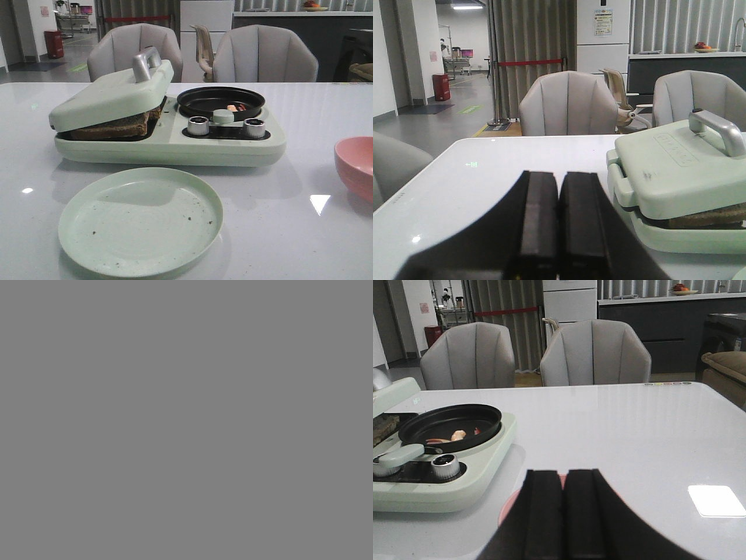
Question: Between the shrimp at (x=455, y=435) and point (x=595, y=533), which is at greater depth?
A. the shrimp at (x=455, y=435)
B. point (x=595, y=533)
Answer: A

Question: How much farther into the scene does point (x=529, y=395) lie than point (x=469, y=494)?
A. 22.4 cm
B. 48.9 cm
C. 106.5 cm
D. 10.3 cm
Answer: B

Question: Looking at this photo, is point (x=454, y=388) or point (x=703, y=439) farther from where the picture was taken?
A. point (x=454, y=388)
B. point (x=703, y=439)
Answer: A

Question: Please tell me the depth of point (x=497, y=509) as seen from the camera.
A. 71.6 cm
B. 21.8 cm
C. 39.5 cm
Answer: C

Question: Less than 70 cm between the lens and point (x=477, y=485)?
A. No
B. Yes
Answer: B

